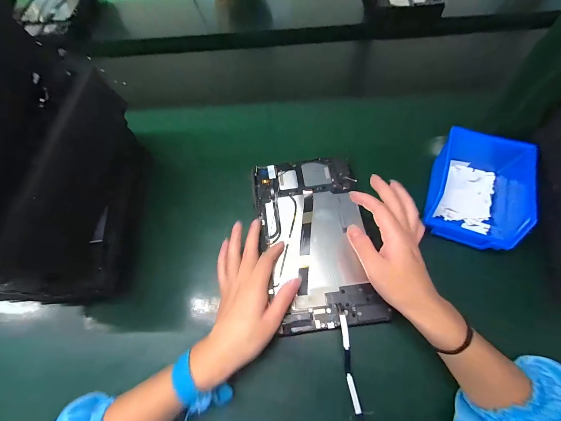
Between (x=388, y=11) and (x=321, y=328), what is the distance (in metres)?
0.744

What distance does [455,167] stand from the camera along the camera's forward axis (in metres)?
0.400

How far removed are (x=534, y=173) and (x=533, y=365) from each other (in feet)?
0.730

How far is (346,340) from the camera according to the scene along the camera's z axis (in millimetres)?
281

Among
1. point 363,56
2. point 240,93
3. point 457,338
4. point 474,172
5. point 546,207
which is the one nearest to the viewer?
point 457,338

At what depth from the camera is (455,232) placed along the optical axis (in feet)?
1.156

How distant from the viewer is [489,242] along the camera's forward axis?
32.6cm

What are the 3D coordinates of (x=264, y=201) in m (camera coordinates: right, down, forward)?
(-0.024, -0.014, 0.372)

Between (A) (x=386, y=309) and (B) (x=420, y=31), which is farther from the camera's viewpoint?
(B) (x=420, y=31)

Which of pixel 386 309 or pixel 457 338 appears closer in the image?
pixel 457 338

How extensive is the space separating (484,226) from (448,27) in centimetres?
53.7

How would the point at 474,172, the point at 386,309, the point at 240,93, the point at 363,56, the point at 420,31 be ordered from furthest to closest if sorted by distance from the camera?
the point at 240,93 > the point at 363,56 > the point at 420,31 > the point at 474,172 > the point at 386,309

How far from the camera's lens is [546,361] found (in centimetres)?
25.1

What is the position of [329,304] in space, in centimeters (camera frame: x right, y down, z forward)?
(5.9, 11.5, 30.6)

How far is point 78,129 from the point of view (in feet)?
0.932

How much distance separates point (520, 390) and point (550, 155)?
0.295m

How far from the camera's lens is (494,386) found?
0.762 feet

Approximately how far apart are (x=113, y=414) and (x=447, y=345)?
332 millimetres

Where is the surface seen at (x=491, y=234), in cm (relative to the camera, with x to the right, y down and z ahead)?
(29.3, 3.3, 35.0)

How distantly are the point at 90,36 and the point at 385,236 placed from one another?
0.928 m

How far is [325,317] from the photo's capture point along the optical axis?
30.0cm

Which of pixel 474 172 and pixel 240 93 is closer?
pixel 474 172

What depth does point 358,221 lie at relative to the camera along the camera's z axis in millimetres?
348
